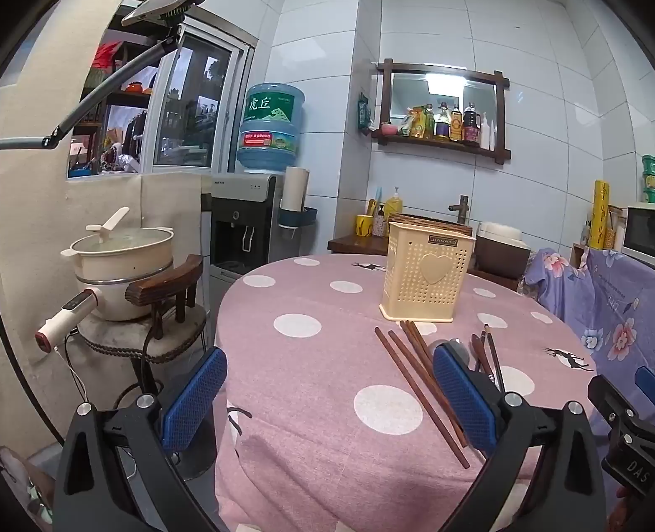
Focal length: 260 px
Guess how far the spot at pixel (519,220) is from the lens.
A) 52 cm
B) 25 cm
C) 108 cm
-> C
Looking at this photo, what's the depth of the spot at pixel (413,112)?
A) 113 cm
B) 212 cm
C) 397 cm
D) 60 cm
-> A
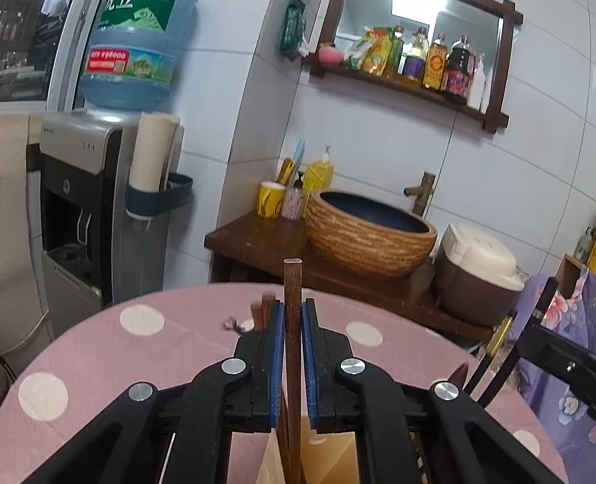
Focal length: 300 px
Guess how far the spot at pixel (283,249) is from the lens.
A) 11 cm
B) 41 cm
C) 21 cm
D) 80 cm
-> D
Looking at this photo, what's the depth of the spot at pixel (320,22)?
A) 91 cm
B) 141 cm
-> A
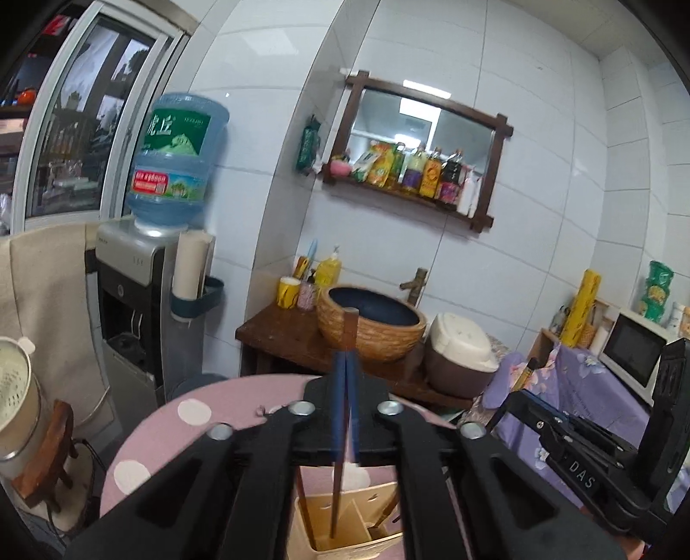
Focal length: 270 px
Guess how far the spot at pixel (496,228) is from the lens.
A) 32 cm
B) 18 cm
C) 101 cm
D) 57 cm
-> C
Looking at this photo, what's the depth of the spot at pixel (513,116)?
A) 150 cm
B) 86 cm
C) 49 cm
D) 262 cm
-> B
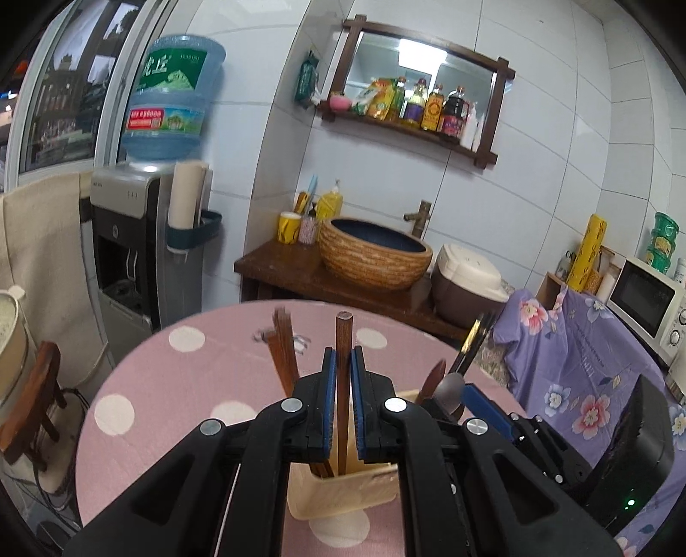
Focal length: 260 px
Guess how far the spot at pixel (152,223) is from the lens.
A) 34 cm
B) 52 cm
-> B
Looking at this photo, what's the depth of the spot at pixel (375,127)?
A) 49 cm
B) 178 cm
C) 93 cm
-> C
